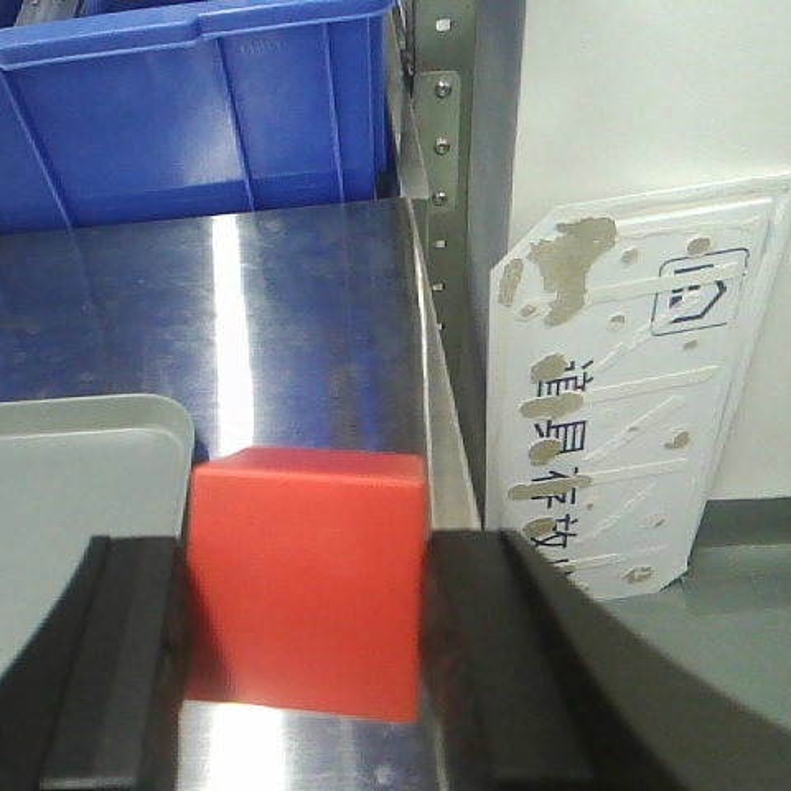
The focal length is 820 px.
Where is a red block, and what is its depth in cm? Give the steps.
Position in the image: (305, 536)
Edges: (193, 577), (420, 587)
Span in pixels = √((420 - 193)² + (587 - 577)²) = 227 px
Real span ≈ 3.1 cm
Depth = focal length · real span / span in pixels = 820 · 3.1 / 227 = 11.2 cm
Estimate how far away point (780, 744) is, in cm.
6.6
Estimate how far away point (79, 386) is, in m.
0.463
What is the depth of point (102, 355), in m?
0.483
